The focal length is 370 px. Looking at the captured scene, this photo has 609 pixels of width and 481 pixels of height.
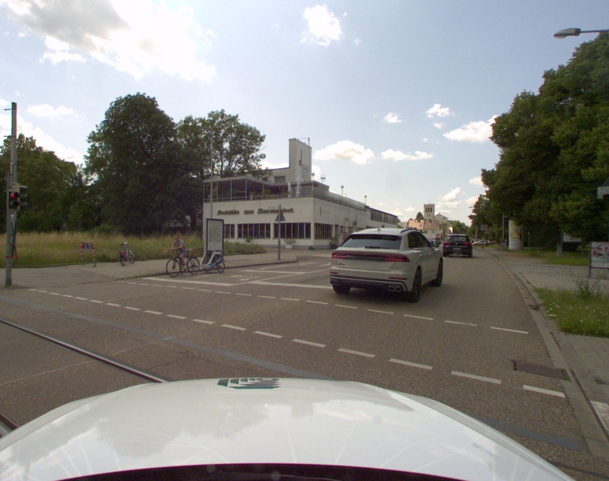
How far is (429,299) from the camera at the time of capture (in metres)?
9.55

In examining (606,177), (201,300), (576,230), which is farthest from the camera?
(576,230)

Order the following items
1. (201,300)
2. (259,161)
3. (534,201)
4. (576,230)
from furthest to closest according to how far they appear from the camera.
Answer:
(259,161), (534,201), (576,230), (201,300)

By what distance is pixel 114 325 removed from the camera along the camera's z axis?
595 cm

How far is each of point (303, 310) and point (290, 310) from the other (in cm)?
27

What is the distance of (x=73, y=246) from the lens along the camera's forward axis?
19.0 meters

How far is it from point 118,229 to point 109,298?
42202mm

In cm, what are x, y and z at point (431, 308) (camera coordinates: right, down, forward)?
(257, 141, 849)

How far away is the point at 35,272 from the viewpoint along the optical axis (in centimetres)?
1339

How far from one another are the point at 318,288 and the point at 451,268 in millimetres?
9350

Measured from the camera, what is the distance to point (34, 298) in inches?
328

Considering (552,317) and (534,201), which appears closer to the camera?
(552,317)

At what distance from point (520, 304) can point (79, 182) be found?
64612 mm

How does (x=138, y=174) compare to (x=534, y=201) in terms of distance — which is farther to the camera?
(x=138, y=174)

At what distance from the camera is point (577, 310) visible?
24.8ft

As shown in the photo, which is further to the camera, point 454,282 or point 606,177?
point 606,177

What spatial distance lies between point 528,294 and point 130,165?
41354 mm

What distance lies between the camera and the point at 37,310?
23.3ft

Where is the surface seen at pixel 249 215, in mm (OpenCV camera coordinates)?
(-5983, -2602, 38321)

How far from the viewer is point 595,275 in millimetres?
8834

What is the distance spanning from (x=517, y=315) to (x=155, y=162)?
39.1 meters

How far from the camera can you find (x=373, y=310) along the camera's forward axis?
8.02m

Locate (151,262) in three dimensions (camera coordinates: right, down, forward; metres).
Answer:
(-7.93, 1.13, 18.18)
